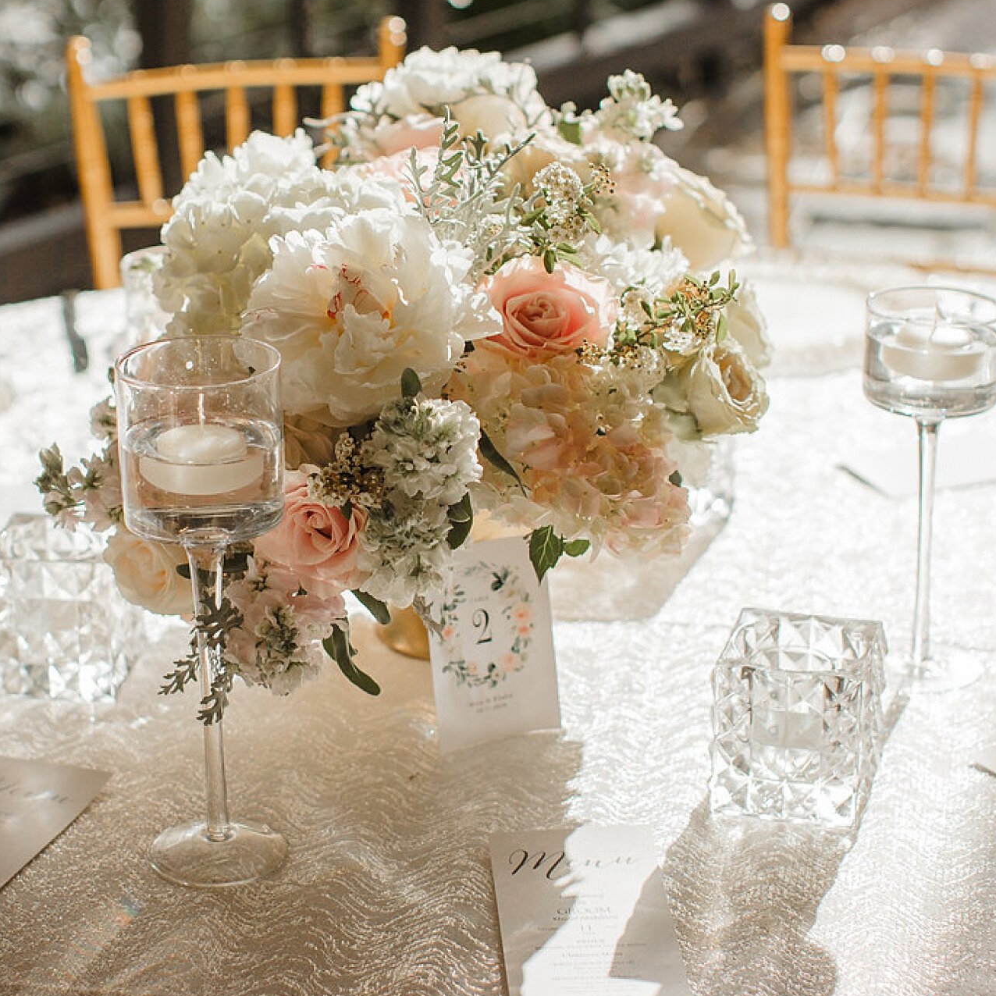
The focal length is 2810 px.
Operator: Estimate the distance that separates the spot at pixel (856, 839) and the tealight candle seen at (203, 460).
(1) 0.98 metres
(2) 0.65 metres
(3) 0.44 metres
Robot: 3
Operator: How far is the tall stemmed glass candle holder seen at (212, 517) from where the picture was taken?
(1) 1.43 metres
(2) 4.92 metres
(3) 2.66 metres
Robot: 1
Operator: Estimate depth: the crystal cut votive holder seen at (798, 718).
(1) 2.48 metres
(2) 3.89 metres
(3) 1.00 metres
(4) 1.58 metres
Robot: 4
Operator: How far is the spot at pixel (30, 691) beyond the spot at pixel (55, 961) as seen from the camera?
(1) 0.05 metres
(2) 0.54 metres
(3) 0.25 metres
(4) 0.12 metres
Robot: 3
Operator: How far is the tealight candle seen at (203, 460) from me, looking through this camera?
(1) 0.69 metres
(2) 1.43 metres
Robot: 2
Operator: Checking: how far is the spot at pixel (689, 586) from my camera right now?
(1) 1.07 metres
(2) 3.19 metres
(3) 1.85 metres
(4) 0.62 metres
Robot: 3
